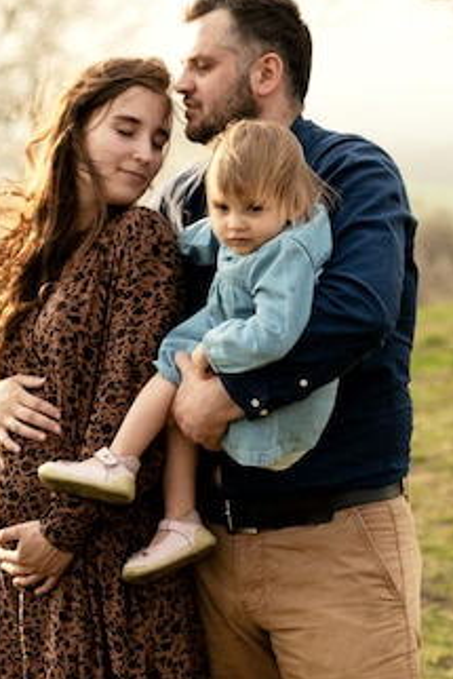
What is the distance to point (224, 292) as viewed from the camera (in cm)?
298

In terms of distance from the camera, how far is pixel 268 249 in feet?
9.50

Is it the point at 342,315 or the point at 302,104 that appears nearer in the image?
the point at 342,315

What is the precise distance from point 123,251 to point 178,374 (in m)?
0.30

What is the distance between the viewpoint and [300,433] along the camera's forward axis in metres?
2.98

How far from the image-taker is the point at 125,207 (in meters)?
3.25

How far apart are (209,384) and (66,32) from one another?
2066 centimetres

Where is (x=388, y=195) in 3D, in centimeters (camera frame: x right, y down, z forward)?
(33, -29, 303)

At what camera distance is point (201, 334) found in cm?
302

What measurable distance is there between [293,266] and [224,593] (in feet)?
2.52

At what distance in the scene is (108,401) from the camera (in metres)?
3.05

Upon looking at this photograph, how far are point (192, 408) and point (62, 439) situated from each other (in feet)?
1.04

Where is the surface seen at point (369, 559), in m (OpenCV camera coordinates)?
(0.29, 0.45, 3.12)

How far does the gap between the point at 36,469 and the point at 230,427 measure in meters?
0.43

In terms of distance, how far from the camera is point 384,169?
10.1ft

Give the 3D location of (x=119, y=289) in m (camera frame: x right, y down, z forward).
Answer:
(-0.22, -0.10, 3.10)

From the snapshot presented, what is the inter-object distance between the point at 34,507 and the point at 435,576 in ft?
16.5

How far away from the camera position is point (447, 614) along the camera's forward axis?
7.18m

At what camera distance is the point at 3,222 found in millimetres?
3362
